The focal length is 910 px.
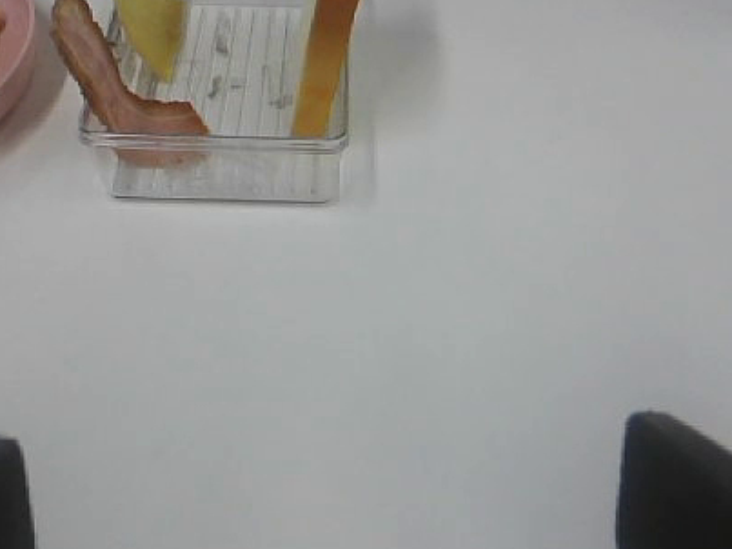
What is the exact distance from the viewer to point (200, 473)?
0.376 meters

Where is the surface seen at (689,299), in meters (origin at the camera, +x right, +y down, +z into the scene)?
(0.153, 0.011, 0.445)

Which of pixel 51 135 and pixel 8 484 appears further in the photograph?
pixel 51 135

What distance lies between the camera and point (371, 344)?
42.0 cm

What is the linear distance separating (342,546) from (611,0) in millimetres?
402

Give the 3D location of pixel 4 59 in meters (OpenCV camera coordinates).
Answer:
(-0.211, -0.125, 0.518)

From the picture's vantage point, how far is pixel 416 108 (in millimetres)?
523

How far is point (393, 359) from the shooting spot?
416 millimetres

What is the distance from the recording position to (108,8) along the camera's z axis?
1.851 feet

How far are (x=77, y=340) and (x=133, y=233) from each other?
0.068 metres

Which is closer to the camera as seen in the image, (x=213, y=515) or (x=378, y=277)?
(x=213, y=515)

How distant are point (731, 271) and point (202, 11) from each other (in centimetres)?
34.7

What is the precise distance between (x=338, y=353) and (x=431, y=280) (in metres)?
0.063

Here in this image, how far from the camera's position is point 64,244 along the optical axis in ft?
1.476

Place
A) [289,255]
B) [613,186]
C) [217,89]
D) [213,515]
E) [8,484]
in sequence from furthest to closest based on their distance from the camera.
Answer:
[217,89] > [613,186] > [289,255] > [213,515] > [8,484]

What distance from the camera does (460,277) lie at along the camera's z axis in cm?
44.8

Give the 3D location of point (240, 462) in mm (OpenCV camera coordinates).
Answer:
(-53, 79, 380)

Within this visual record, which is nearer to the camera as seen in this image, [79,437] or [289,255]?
[79,437]

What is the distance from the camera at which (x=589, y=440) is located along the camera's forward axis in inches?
15.55

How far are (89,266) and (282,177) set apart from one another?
0.347 ft

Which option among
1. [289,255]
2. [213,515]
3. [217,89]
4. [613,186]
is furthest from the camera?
[217,89]

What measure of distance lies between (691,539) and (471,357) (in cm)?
31.5

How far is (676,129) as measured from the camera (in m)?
0.519
